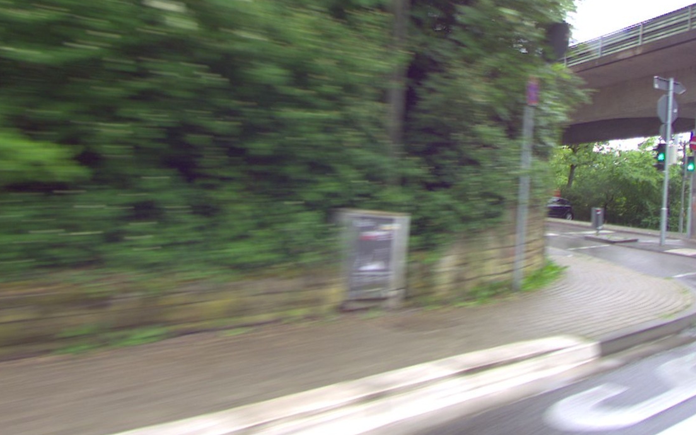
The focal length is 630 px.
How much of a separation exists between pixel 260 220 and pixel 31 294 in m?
2.30

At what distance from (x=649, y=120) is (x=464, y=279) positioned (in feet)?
108

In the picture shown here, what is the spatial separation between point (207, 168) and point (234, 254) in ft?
3.75

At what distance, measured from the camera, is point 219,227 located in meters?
6.14

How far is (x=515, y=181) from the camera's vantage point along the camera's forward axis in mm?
8271

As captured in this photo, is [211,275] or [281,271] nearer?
[211,275]

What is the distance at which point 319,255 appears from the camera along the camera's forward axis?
651 cm

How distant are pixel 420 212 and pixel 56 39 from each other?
456cm

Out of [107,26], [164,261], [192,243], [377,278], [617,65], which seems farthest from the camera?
[617,65]

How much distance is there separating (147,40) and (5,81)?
144cm

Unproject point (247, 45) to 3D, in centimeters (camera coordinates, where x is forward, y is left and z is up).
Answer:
(569, 93, 152)

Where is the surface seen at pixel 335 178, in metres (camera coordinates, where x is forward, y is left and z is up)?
(6.75, 0.15, 0.41)

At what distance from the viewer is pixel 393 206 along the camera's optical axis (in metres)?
7.42

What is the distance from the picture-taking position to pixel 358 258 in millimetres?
6772

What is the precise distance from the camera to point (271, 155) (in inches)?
260

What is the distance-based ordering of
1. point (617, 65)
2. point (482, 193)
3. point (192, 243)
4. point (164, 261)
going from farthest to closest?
point (617, 65), point (482, 193), point (192, 243), point (164, 261)

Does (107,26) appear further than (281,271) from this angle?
No

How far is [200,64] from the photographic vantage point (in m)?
5.39

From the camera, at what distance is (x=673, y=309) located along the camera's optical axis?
781 cm

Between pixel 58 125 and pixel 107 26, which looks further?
pixel 58 125

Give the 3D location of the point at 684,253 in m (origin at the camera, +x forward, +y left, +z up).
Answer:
(17.54, -9.33, -0.95)

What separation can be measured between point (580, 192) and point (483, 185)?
44660mm

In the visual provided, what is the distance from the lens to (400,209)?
8211 mm
